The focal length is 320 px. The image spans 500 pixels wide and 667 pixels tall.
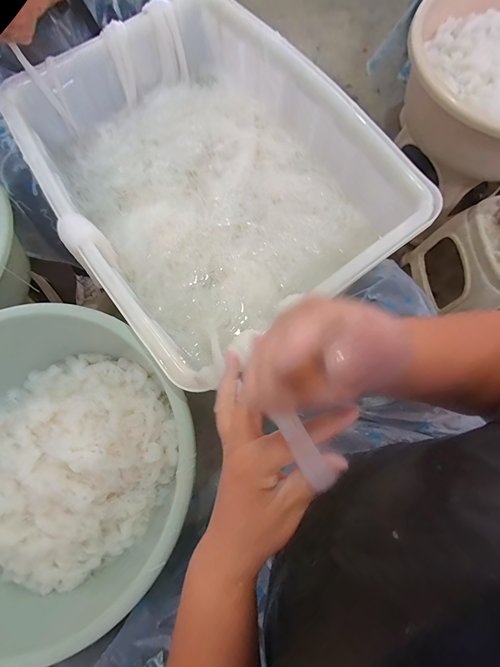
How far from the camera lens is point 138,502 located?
0.503 meters

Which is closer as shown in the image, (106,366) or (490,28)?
(106,366)

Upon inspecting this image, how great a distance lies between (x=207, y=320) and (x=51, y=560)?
455 mm

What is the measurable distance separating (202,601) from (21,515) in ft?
1.347

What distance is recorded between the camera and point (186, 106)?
719 millimetres

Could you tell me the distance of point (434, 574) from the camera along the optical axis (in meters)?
0.170

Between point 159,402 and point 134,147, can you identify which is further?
point 134,147

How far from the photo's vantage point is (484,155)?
695mm

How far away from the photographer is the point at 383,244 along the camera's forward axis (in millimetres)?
477

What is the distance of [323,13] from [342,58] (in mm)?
178

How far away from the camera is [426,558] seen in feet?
0.581

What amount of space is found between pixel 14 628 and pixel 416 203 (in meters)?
0.848

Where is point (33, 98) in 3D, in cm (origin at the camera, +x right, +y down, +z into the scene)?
(-41.0, -43.7, 60.5)

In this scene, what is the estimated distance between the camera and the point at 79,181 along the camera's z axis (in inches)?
26.17

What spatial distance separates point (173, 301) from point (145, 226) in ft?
0.557

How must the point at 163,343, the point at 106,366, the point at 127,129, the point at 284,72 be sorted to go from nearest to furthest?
the point at 163,343, the point at 106,366, the point at 284,72, the point at 127,129

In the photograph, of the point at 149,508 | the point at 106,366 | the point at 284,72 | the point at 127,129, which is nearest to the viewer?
the point at 149,508

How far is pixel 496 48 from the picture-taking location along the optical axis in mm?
663

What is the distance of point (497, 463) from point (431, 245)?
2.636ft

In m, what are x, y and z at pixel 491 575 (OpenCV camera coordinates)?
(0.120, 0.122, 0.157)

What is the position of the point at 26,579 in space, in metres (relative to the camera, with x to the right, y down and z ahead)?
(-0.356, 0.390, 0.464)

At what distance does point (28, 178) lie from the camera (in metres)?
0.579

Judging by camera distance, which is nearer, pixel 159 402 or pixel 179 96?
pixel 159 402
